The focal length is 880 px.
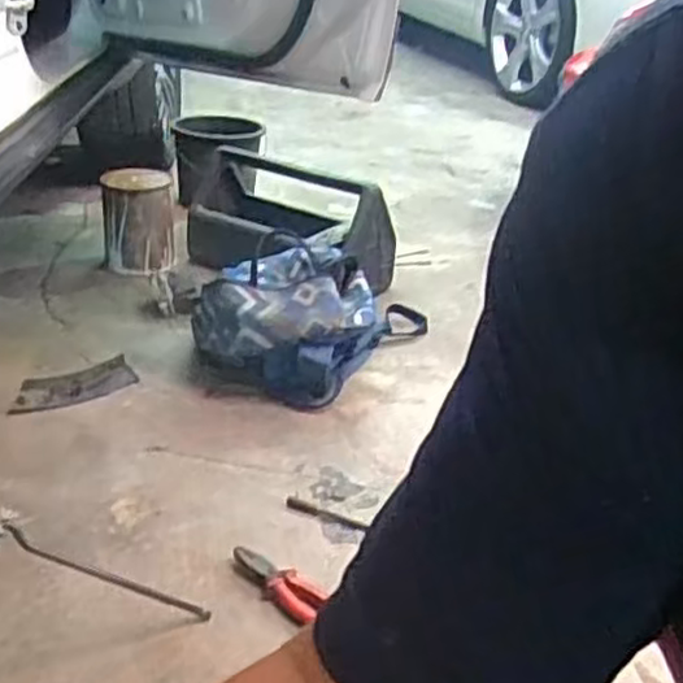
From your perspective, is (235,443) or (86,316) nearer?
(235,443)

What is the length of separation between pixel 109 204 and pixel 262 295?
0.60 m

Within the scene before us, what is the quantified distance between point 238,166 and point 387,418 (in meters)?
0.83

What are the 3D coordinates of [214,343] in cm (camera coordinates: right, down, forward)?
(-21.7, 0.3, 150.0)

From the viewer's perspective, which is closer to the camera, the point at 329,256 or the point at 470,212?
the point at 329,256

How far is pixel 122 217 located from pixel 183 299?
22.5 cm

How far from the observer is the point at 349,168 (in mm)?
2906

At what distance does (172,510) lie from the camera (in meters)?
1.21

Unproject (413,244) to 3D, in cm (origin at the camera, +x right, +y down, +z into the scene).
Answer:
(18.1, -24.5, 222.8)

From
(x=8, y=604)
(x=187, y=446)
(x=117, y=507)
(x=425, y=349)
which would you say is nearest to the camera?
(x=8, y=604)

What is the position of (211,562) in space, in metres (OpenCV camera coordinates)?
(-0.167, 0.282, 1.122)

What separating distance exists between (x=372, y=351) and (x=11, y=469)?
2.267 ft

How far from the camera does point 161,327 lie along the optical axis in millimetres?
1737

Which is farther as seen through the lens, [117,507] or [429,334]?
[429,334]

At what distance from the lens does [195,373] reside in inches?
62.31

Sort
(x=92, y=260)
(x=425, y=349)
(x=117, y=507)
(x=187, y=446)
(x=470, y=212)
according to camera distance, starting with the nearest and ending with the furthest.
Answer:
(x=117, y=507), (x=187, y=446), (x=425, y=349), (x=92, y=260), (x=470, y=212)

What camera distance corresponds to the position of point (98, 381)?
1.49 m

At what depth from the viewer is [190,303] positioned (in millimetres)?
1790

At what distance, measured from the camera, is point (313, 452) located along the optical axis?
136.2 cm

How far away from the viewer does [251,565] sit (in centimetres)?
111.3

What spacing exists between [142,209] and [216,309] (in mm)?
492

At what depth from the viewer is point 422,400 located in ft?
4.87

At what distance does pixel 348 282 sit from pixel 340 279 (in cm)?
1.8
